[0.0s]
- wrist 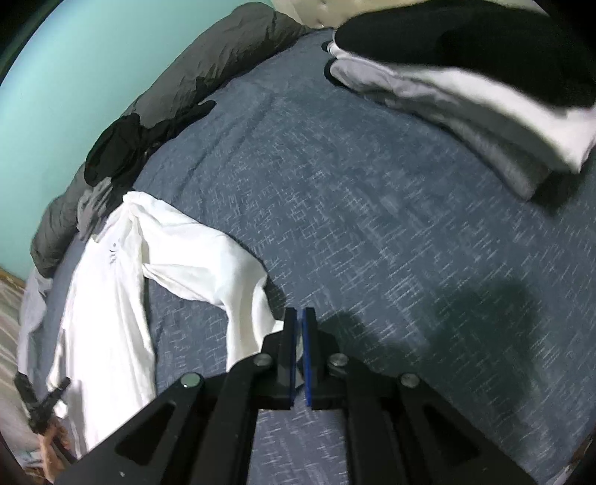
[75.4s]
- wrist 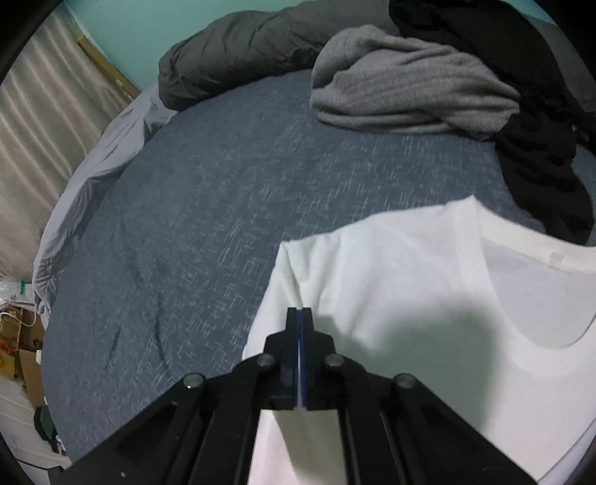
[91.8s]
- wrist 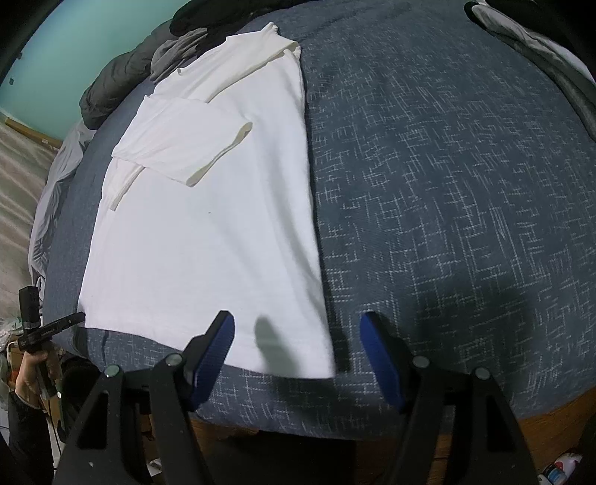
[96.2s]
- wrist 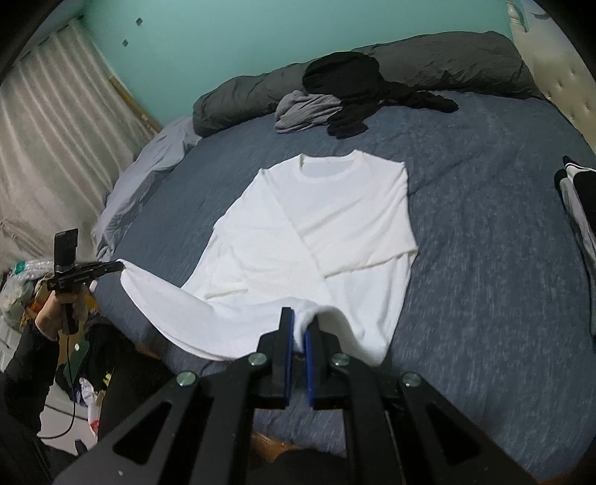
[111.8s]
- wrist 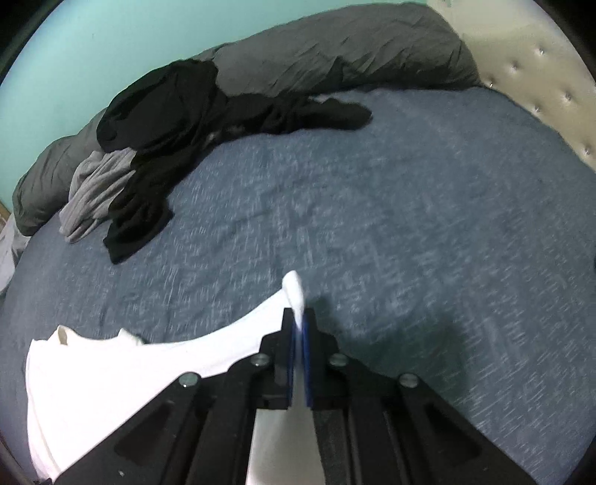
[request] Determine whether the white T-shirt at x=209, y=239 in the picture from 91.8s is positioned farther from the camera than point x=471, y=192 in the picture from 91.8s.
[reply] yes
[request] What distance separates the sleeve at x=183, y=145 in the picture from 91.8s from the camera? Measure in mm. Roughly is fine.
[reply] approximately 264 millimeters
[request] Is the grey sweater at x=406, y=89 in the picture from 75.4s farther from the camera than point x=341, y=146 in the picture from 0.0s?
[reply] no
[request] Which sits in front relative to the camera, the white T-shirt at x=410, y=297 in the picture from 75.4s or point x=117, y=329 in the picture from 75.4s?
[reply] the white T-shirt at x=410, y=297 in the picture from 75.4s
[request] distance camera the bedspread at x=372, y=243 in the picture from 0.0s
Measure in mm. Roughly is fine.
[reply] approximately 163 millimeters
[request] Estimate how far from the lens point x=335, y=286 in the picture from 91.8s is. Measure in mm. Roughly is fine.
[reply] approximately 140 millimeters
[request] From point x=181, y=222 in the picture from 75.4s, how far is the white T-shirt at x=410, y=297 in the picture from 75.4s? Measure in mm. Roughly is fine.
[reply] approximately 272 millimeters
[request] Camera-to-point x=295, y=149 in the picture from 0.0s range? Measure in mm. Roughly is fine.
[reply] approximately 268 millimeters
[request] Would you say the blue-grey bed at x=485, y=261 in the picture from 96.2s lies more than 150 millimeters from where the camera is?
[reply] yes
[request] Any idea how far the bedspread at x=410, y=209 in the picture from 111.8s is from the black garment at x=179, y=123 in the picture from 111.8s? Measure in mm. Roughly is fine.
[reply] approximately 400 millimeters
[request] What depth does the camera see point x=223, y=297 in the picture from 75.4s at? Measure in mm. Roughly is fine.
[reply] approximately 194 millimeters
